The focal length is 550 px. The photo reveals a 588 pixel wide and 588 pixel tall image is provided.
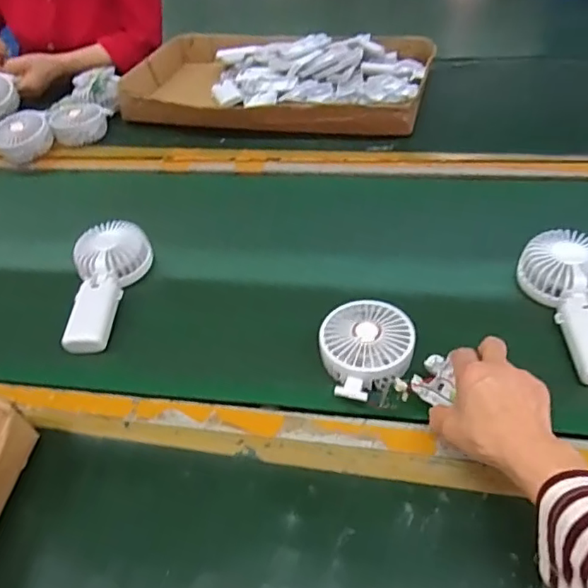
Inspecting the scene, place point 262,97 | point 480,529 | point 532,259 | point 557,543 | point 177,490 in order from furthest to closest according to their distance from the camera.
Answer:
point 262,97, point 532,259, point 177,490, point 480,529, point 557,543

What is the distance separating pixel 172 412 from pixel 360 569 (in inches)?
8.47

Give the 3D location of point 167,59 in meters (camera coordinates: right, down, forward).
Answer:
(-0.255, -0.475, 1.121)

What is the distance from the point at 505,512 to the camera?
0.426 metres

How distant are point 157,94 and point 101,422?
0.782 m

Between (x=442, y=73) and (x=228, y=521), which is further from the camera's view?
(x=442, y=73)

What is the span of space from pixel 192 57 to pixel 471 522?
1096mm

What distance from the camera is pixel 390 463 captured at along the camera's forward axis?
46.0 centimetres

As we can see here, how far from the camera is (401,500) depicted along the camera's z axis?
0.439 metres

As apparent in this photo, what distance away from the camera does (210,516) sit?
17.60 inches

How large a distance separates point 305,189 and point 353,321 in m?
0.326

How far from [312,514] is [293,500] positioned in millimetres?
19

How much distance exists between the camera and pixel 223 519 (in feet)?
1.459

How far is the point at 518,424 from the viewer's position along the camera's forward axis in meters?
0.389

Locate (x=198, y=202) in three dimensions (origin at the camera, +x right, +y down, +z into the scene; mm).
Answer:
(-145, -140, 847)

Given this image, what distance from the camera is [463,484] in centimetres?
44.4

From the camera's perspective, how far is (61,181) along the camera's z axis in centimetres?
89.7

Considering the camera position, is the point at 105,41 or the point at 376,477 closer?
the point at 376,477

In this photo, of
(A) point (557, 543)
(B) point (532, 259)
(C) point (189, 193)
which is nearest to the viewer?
(A) point (557, 543)

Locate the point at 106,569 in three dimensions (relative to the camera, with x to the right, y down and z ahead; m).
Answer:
(-0.145, 0.213, 0.428)

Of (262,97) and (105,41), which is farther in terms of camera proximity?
(105,41)

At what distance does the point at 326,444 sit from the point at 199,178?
1.676ft

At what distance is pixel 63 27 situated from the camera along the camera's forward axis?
1166 millimetres
